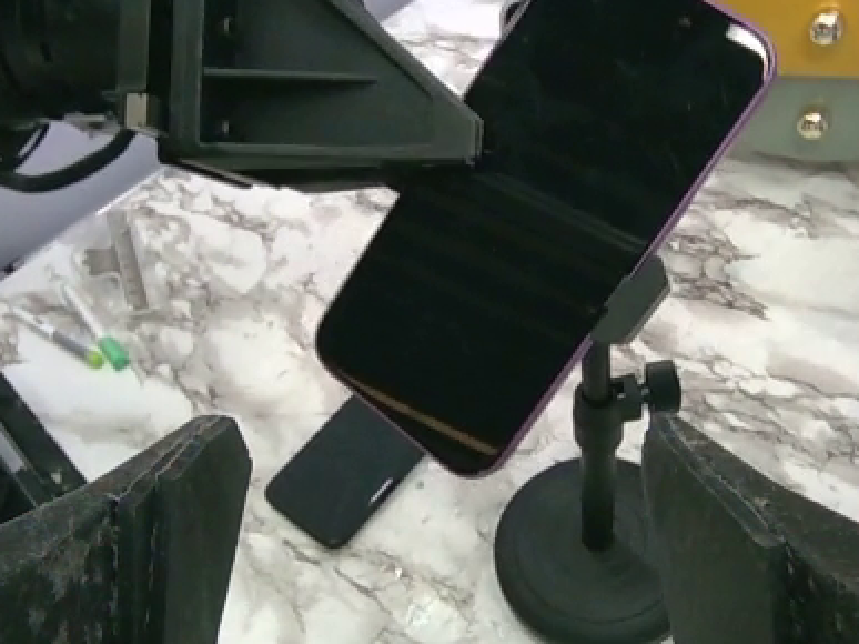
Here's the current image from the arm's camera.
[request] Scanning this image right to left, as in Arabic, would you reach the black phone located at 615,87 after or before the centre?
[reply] Before
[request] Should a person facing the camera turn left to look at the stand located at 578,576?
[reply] Yes
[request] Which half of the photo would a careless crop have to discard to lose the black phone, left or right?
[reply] Right
